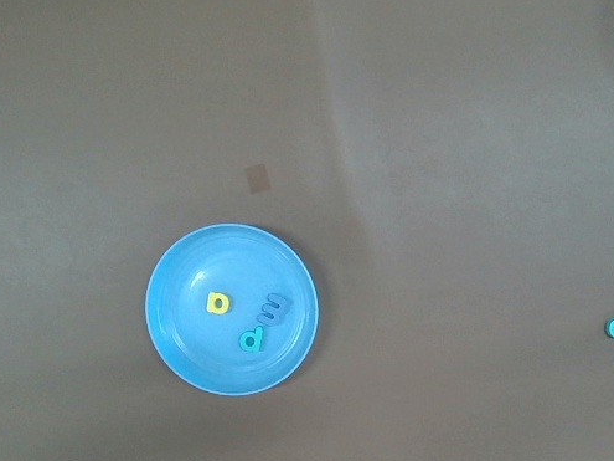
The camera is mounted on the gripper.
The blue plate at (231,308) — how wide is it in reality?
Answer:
0.198 m
